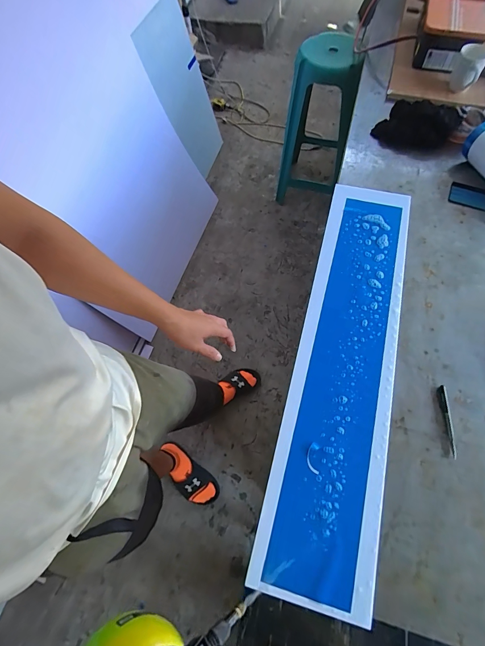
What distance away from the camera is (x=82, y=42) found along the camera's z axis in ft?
4.147

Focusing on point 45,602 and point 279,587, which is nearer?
point 279,587

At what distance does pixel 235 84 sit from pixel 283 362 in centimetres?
192.3

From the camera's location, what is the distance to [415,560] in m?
0.527

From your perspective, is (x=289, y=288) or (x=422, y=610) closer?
(x=422, y=610)

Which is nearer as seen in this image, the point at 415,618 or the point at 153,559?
the point at 415,618

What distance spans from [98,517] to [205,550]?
853mm

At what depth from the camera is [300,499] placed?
0.576 metres

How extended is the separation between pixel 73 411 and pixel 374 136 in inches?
40.61

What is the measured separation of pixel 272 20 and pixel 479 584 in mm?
2998

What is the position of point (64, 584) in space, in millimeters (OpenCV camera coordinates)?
(-611, 901, 1197)

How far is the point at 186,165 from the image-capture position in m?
1.590

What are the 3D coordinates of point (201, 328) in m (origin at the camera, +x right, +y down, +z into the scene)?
(-0.072, 0.007, 0.580)

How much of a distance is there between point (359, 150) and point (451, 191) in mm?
283

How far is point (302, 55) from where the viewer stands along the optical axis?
117.0cm

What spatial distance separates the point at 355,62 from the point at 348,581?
1474 mm

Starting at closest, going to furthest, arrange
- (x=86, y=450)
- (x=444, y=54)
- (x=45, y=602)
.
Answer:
(x=86, y=450) → (x=444, y=54) → (x=45, y=602)

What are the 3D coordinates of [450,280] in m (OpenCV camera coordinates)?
(0.485, -0.100, 0.710)

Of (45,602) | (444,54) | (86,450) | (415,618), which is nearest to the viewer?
(86,450)

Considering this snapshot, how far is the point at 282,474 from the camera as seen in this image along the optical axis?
59.6cm

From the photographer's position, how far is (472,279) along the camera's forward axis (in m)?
0.706

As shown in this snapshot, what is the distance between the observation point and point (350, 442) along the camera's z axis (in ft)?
1.961

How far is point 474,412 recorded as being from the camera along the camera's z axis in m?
0.604
